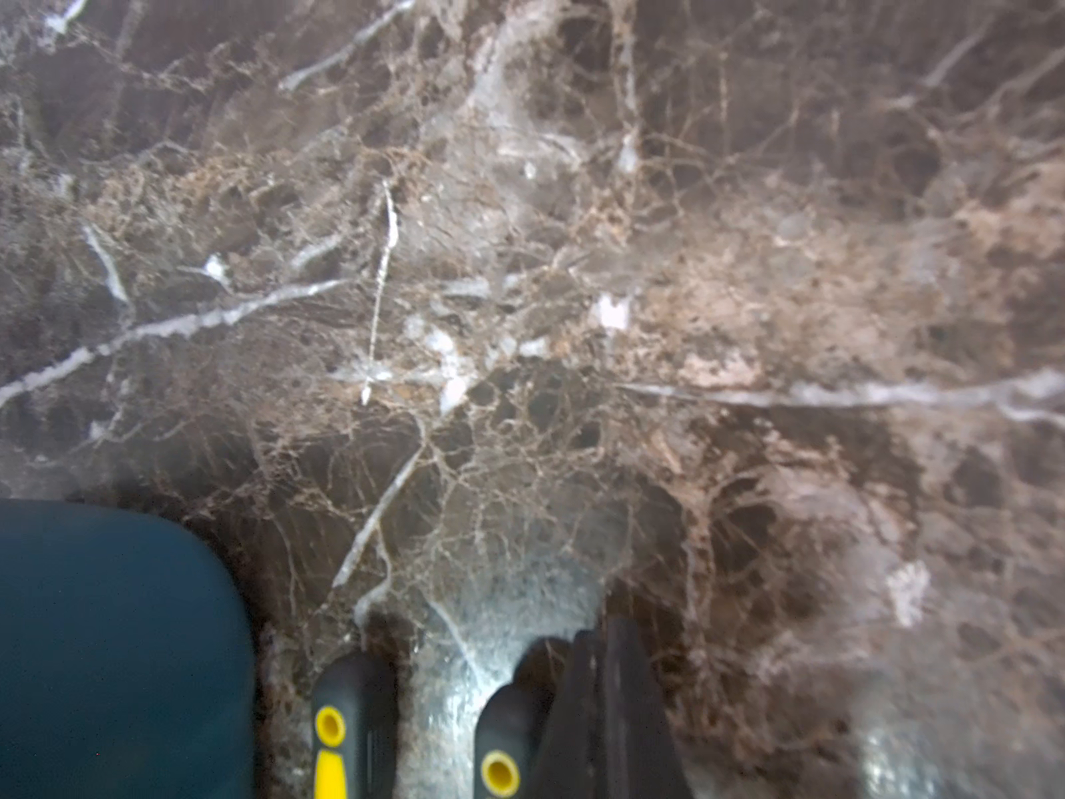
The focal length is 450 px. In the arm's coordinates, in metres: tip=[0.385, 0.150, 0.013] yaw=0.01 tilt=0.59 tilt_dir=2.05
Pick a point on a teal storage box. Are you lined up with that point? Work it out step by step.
Teal storage box: pixel (96, 657)
Going straight down, the gripper lands at: (601, 644)
Offset right in the picture ≈ -0.091 m
Offset up in the picture ≈ 0.002 m
Picture right, in the arm's axes = (cos(yaw), sin(yaw)) = (cos(0.01), sin(0.01)) = (1.000, 0.010)
Picture up, in the arm's axes = (-sin(yaw), cos(yaw)) = (-0.010, 1.000)
Move = offset right · picture right + offset up · picture up = -0.091 · (1.000, 0.010) + 0.002 · (-0.010, 1.000) = (-0.091, 0.001) m
Goal = tip + move = (0.385, 0.150) + (-0.091, 0.001) = (0.294, 0.151) m
Distance to move = √((-0.091)² + 0.001²) = 0.091 m
Lined up (within 0.02 m)? 0.091 ≥ 0.02, so no
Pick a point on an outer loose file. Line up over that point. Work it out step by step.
Outer loose file: pixel (503, 746)
Going straight down, the gripper lands at: (601, 644)
Offset right in the picture ≈ -0.016 m
Offset up in the picture ≈ -0.015 m
Picture right, in the arm's axes = (cos(yaw), sin(yaw)) = (cos(0.01), sin(0.01)) = (1.000, 0.010)
Picture up, in the arm's axes = (-sin(yaw), cos(yaw)) = (-0.010, 1.000)
Move = offset right · picture right + offset up · picture up = -0.016 · (1.000, 0.010) + (-0.015) · (-0.010, 1.000) = (-0.016, -0.015) m
Goal = tip + move = (0.385, 0.150) + (-0.016, -0.015) = (0.369, 0.135) m
Distance to move = √((-0.016)² + (-0.015)²) = 0.022 m
Lined up before moving (within 0.02 m)? 0.022 ≥ 0.02, so no
